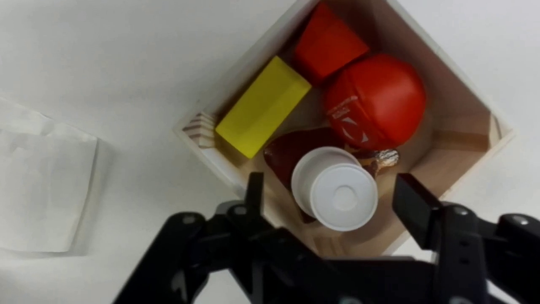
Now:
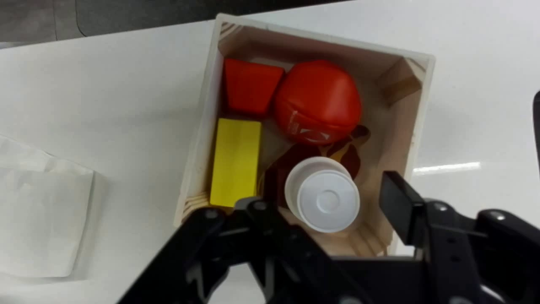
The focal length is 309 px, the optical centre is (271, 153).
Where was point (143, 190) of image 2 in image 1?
[152, 162]
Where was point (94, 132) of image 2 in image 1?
[98, 94]
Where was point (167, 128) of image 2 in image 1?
[182, 94]
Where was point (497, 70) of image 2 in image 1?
out of view
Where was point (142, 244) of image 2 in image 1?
[150, 220]
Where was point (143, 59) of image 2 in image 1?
[157, 14]
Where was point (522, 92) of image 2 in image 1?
out of view
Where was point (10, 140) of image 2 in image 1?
[1, 98]
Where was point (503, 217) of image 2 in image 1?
on the gripper
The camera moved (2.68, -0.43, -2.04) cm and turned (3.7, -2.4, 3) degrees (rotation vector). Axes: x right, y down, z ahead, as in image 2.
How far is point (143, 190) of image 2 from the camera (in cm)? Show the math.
Same point in image 1: (152, 162)
Lens distortion: small
With the camera's turn undone = (152, 162) rotated by (-3.7, 2.4, -3) degrees = (167, 188)
Parallax in x = 167 - 143 = 24 px
Pixels from centre = 167 - 271 = -104 px
Depth = (focal length · move right - pixels from centre · move ahead) / parallax = (309 · 2.68 - (-104) · (-2.04)) / 24 = (828.12 - 212.16) / 24 = 615.96 / 24 = 25.7 cm
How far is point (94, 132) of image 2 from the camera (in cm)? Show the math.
Same point in image 1: (98, 94)
Lens distortion: small
With the camera's turn undone = (98, 94) rotated by (-3.7, 2.4, -3) degrees = (114, 124)
Parallax in x = 114 - 94 = 20 px
Pixels from centre = 114 - 271 = -157 px
Depth = (focal length · move right - pixels from centre · move ahead) / parallax = (309 · 2.68 - (-157) · (-2.04)) / 20 = (828.12 - 320.28) / 20 = 507.84 / 20 = 25.4 cm
